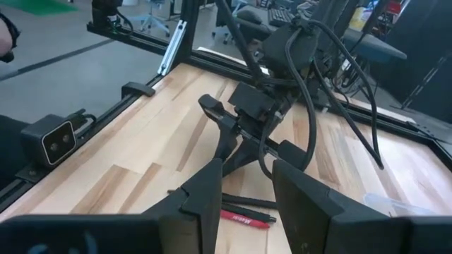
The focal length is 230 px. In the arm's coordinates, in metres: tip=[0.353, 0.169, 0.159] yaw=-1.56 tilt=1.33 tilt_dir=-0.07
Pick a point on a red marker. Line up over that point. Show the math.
Red marker: at (231, 216)
Going straight down, the gripper lands: below the picture
Error right in the picture: about 0.048 m
Error up in the picture: about 0.094 m
Picture right, in the arm's axes = (cos(yaw), sin(yaw)) = (cos(-1.56), sin(-1.56)) = (0.011, -1.000)
Picture up, in the arm's axes = (-sin(yaw), cos(yaw)) = (1.000, 0.011)
Move = error right * picture right + error up * picture up = 0.048 * (0.011, -1.000) + 0.094 * (1.000, 0.011) = (0.095, -0.047) m
Target = tip + move = (0.353, 0.169) + (0.095, -0.047) = (0.448, 0.122) m
Distance to move = sqrt(0.095^2 + (-0.047)^2) = 0.106 m
Lined up already (within 0.02 m)? 0.106 >= 0.02, so no
